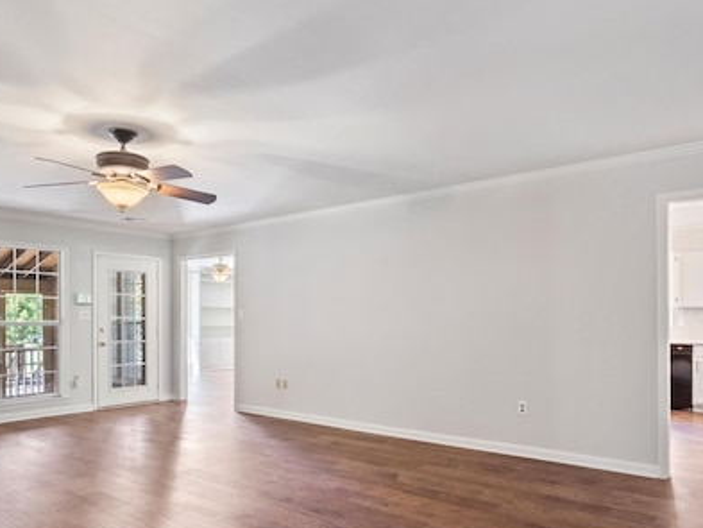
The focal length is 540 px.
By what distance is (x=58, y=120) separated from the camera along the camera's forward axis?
3258 millimetres

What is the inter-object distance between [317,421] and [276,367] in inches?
34.4

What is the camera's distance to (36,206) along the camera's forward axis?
5708 millimetres

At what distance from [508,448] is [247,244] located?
3.94 metres

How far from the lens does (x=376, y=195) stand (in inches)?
217

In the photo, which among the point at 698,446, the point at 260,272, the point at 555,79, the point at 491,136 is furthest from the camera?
the point at 260,272

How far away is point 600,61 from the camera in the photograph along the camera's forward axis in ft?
9.16

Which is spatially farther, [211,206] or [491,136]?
[211,206]

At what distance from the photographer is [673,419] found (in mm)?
6417

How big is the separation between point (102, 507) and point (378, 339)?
10.2 feet

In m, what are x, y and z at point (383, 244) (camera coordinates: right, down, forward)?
(0.32, -0.19, 5.65)

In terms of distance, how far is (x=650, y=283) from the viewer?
4.20 metres

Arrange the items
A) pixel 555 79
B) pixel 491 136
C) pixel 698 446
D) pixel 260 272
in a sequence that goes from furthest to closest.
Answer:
pixel 260 272 > pixel 698 446 > pixel 491 136 > pixel 555 79

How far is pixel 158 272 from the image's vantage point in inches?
301

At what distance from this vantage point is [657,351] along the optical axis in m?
4.12

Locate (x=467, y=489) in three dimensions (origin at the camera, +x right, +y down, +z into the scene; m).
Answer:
(0.80, 1.57, 3.70)

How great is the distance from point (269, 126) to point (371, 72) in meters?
0.93

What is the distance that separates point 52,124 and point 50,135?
22cm

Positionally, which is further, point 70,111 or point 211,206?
point 211,206

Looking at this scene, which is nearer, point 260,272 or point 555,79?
point 555,79

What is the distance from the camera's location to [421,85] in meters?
2.98

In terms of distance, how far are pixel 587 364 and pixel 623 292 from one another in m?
0.62

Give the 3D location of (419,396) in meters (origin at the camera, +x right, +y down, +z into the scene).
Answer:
(0.65, 1.31, 5.26)
